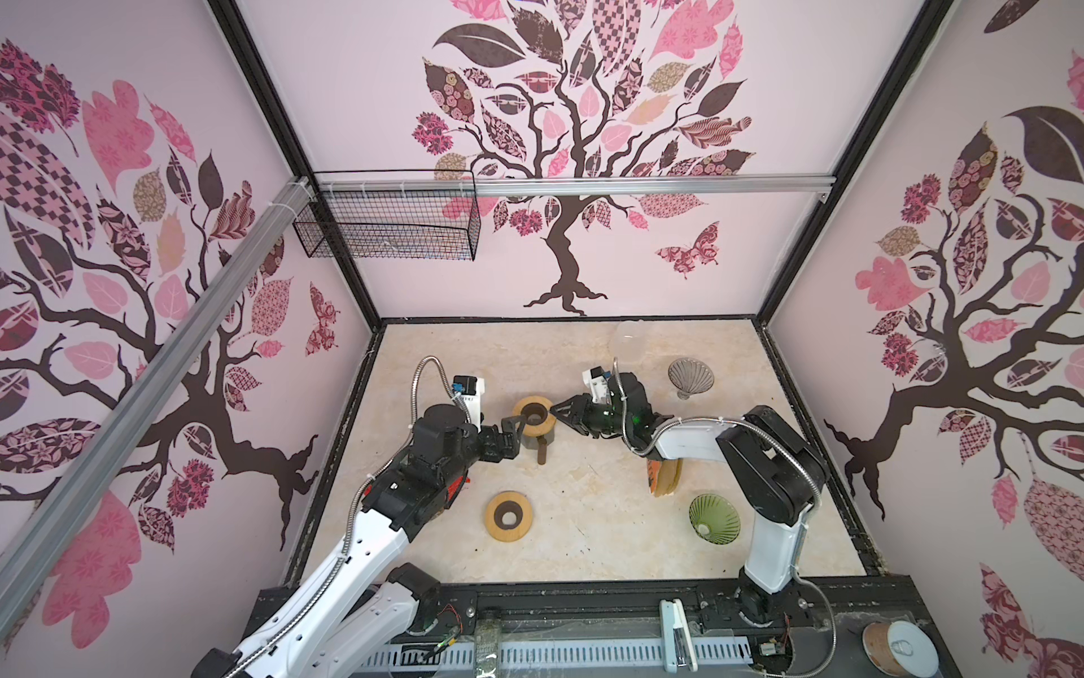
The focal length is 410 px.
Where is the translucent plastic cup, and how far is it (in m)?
(630, 339), 1.153 m
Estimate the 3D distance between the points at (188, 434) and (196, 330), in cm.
16.3
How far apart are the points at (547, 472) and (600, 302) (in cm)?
54.9
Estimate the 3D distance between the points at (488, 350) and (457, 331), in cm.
12.1
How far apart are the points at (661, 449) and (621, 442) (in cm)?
27.9
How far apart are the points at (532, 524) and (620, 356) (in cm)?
51.0
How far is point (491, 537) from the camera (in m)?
0.829
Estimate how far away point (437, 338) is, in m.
1.194
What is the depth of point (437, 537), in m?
0.844
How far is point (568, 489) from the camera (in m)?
0.903
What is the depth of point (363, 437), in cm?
98.3
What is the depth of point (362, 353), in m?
1.207
